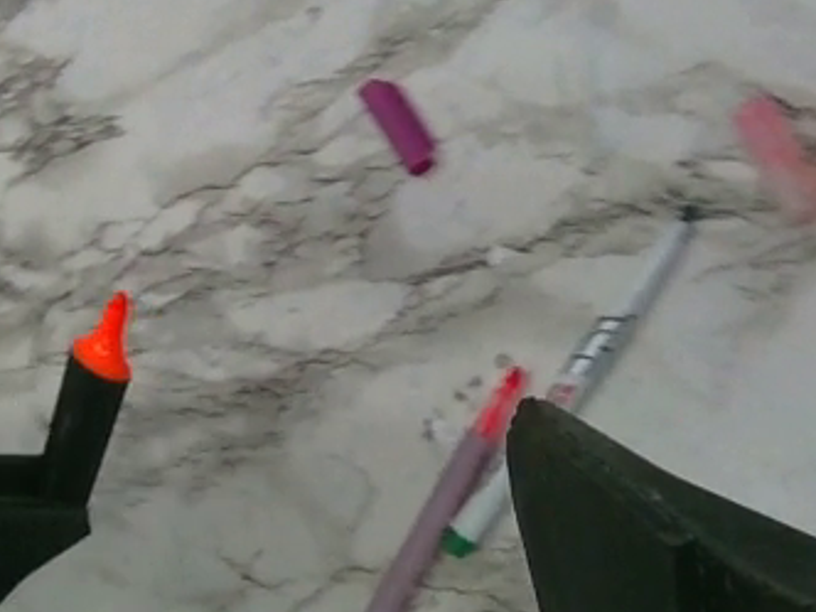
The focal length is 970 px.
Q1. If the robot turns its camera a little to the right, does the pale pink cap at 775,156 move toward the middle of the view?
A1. yes

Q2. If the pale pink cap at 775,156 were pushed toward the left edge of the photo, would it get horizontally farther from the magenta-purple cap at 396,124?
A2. no

